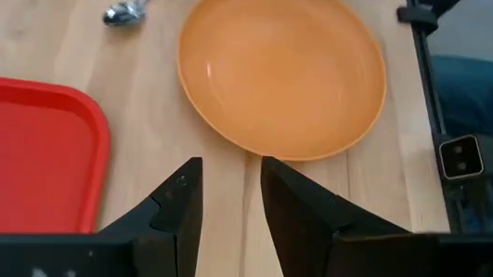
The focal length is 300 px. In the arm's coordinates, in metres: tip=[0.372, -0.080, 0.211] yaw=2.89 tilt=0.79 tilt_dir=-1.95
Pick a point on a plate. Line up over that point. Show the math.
Plate: at (281, 72)
Where the gripper would land: (189, 230)
Gap right in the picture ~ 0.113 m
Gap up in the picture ~ 0.193 m
Picture right, in the arm's axes = (cos(yaw), sin(yaw)) = (cos(2.89), sin(2.89)) = (-0.969, 0.249)
Picture up, in the arm's axes = (-sin(yaw), cos(yaw)) = (-0.249, -0.969)
Move = gap right * picture right + gap up * picture up = 0.113 * (-0.969, 0.249) + 0.193 * (-0.249, -0.969) = (-0.158, -0.159) m
New position = tip + move = (0.372, -0.080) + (-0.158, -0.159) = (0.214, -0.239) m
Distance to move = sqrt((-0.158)**2 + (-0.159)**2) = 0.224 m
Lined up before the move (within 0.02 m)? 0.224 >= 0.02, so no
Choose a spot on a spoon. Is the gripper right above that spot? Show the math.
Spoon: at (124, 13)
Where the gripper would land: (189, 230)
Gap right in the picture ~ -0.088 m
Gap up in the picture ~ 0.251 m
Picture right, in the arm's axes = (cos(yaw), sin(yaw)) = (cos(2.89), sin(2.89)) = (-0.969, 0.249)
Picture up, in the arm's axes = (-sin(yaw), cos(yaw)) = (-0.249, -0.969)
Move = gap right * picture right + gap up * picture up = -0.088 * (-0.969, 0.249) + 0.251 * (-0.249, -0.969) = (0.023, -0.265) m
New position = tip + move = (0.372, -0.080) + (0.023, -0.265) = (0.395, -0.345) m
Distance to move = sqrt(0.023**2 + (-0.265)**2) = 0.266 m
Lined up (within 0.02 m)? 0.266 >= 0.02, so no
